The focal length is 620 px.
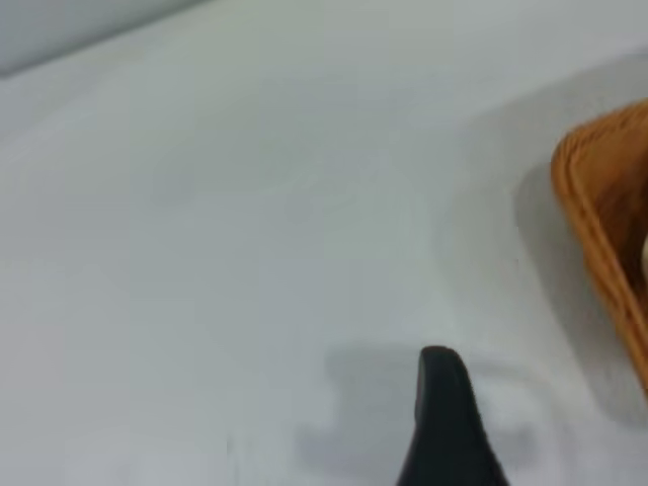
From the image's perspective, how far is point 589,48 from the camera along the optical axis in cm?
48.2

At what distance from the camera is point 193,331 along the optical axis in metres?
0.48

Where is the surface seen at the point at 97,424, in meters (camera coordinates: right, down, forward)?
(-0.178, 0.133, 0.478)

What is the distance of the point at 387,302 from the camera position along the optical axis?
464mm

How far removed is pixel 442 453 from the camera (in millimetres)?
89

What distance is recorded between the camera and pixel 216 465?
0.46 meters

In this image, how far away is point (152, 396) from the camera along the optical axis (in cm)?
47.6

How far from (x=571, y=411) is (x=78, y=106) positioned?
460 mm

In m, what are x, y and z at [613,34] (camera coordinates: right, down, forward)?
(0.217, -0.166, 0.481)

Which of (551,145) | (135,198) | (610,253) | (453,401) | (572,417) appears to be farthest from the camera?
(135,198)

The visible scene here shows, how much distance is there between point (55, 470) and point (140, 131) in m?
0.28

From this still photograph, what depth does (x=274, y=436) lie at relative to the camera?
0.46 meters

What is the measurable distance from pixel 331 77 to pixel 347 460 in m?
0.30

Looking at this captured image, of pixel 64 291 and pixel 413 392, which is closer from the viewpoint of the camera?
pixel 413 392

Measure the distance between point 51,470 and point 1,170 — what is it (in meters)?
0.25

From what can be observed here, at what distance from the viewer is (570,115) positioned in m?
0.47

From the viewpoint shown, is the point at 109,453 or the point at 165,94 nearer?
the point at 109,453

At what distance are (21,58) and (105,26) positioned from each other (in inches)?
3.12

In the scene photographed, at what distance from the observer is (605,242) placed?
37.5 cm

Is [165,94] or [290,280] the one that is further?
[165,94]

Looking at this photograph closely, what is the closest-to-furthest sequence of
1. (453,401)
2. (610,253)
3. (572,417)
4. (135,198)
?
(453,401) → (610,253) → (572,417) → (135,198)

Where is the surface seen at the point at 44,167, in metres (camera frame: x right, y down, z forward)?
(-0.241, -0.071, 0.528)

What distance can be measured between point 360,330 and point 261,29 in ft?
0.87
